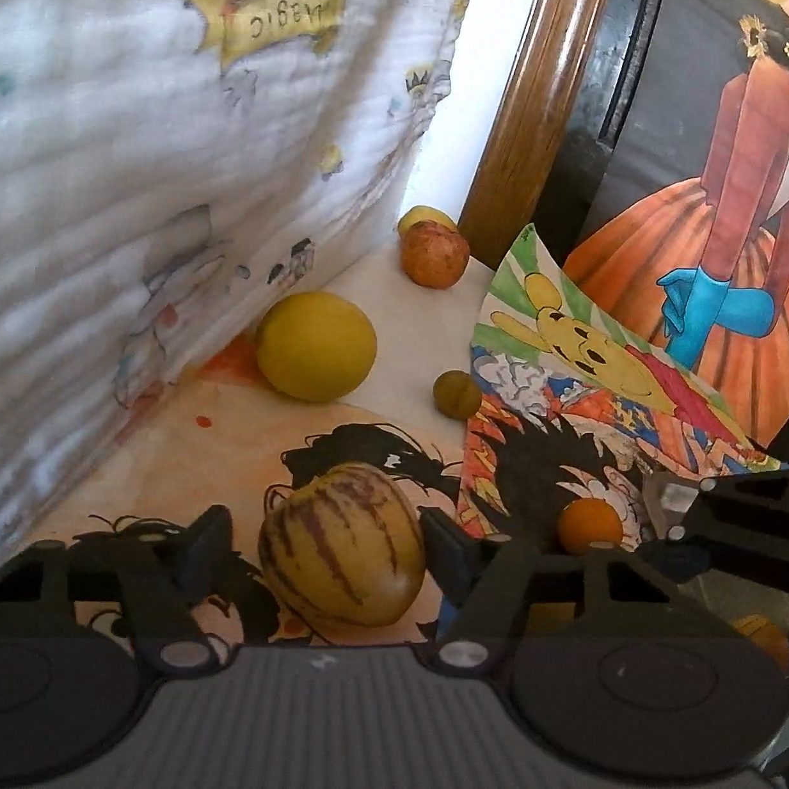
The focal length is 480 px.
Is this statement false or true: the yellow bear is not to the left of the round yellow lemon-like fruit at column 316, row 346?
A: false B: true
B
If a flash went off at the camera, which object would its light reach last, the small olive-brown round fruit at column 457, row 394 or the yellow bear?
A: the small olive-brown round fruit B: the yellow bear
B
To tow the yellow bear further from the centre of the photo, which side of it should the rope be tied to, left or right?
A: right B: left
A
When shrinking the frame from the right edge only, which survives the crop longest, the small olive-brown round fruit at column 457, row 394 or the round yellow lemon-like fruit at column 316, row 346?
A: the small olive-brown round fruit B: the round yellow lemon-like fruit
B
Working up from the photo's lower edge, would the small olive-brown round fruit at column 457, row 394 be met later than the reddish-orange mottled apple?
A: yes B: no
B
